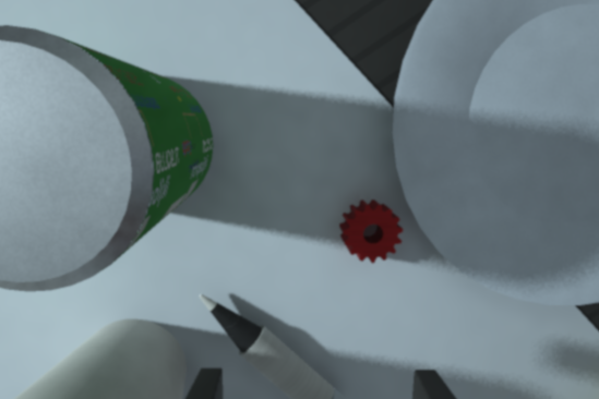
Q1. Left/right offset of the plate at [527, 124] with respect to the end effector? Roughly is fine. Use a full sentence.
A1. Measured sideways from the fingers, the position of the plate is 108 mm to the right.

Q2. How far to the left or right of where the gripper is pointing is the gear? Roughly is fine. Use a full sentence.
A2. Measured left/right from the fingertips, the gear sits 35 mm to the right.

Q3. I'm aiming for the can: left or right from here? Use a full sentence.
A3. In the photo, the can is found to the left of the gripper.

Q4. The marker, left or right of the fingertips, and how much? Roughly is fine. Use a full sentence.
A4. Lining my fingers up with the marker takes a sideways move of 14 mm to the left.

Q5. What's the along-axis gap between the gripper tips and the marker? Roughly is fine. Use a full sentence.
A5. Moving straight along its axis, the tool tip reaches the level of the marker after 77 mm.

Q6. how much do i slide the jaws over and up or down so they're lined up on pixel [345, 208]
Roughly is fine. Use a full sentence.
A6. The alignment correction needed for pixel [345, 208] in the end effector's frame is 19 mm to the right and 40 mm up.

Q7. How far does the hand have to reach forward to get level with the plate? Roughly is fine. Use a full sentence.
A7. The remaining forward travel before the fingers are even with the plate is 96 mm.

